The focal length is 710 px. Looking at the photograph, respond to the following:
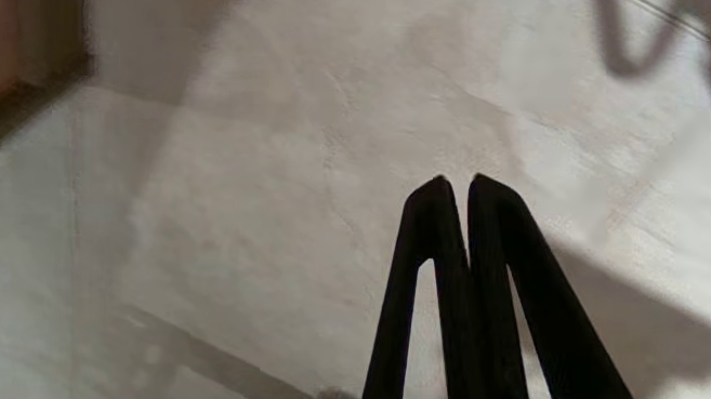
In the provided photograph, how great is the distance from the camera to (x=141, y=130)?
449 millimetres

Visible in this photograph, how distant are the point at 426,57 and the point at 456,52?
0.049 ft

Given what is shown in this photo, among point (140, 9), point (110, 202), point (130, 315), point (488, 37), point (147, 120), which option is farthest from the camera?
point (130, 315)

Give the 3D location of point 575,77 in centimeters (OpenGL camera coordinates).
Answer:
(10.3, 5.7, -33.0)

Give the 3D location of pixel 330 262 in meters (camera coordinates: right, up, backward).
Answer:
(-0.016, -0.042, -0.470)

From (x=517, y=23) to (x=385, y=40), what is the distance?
65 millimetres

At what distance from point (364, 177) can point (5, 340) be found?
474 mm

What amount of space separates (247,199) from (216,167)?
28mm

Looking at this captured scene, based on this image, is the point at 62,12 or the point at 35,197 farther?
the point at 35,197

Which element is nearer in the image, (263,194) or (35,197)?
(263,194)

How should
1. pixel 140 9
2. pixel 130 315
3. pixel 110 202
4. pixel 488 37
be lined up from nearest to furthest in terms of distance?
pixel 488 37 → pixel 140 9 → pixel 110 202 → pixel 130 315

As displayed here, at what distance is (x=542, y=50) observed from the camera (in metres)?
0.327

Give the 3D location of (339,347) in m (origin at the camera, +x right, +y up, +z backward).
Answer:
(-0.012, -0.112, -0.528)

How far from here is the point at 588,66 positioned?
32.5 cm

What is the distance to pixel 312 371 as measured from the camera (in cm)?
56.1

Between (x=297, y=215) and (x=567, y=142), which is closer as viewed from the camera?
(x=567, y=142)

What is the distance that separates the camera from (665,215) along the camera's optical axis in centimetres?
36.0

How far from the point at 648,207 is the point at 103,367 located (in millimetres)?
520

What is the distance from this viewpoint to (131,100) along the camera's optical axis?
432 millimetres

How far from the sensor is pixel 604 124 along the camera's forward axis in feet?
1.114

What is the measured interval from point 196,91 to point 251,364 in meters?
0.263

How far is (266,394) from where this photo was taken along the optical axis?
60.5 centimetres

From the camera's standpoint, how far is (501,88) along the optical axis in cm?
34.5
